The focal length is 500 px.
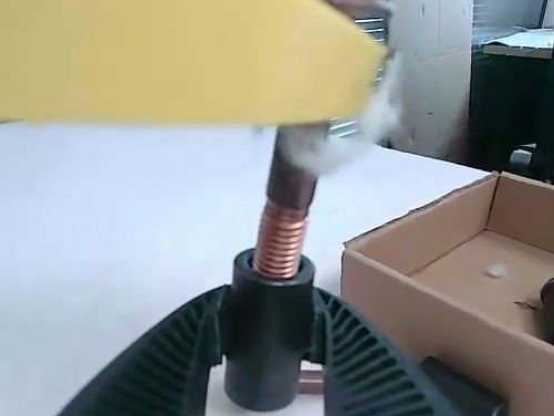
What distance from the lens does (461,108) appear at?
1819 millimetres

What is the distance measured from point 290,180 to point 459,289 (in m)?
0.217

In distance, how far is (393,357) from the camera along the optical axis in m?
0.100

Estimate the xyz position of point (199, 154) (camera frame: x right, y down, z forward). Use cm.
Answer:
(-8.5, -5.9, 54.8)

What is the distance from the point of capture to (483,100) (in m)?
1.927

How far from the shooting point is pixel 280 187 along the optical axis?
115 millimetres

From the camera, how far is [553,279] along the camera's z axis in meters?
0.274

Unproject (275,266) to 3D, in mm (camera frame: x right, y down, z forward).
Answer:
(0, 14, 118)

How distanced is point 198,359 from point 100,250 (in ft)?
0.897

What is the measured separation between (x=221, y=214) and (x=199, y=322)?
0.296 m

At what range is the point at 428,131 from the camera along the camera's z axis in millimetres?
1730

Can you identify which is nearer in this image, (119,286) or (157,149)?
(119,286)

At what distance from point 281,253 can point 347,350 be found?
0.028 meters

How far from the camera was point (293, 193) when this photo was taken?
0.114m

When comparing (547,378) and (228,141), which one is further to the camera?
(228,141)

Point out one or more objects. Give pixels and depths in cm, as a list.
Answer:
- black sleeve (267, 340): 12.1 cm
- dark sleeve (463, 395): 20.2 cm

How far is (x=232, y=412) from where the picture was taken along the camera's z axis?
0.212 metres

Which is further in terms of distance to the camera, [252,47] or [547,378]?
[547,378]
